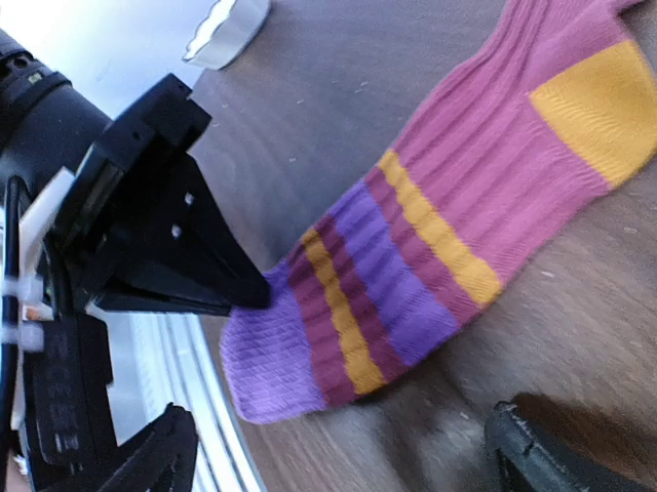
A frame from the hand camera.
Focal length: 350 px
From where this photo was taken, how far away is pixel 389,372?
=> 0.119 m
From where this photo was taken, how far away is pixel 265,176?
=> 0.229 m
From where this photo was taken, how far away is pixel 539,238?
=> 0.098 m
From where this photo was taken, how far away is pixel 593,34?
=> 0.087 m
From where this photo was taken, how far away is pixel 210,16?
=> 0.392 m
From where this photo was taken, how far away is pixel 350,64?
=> 0.199 m
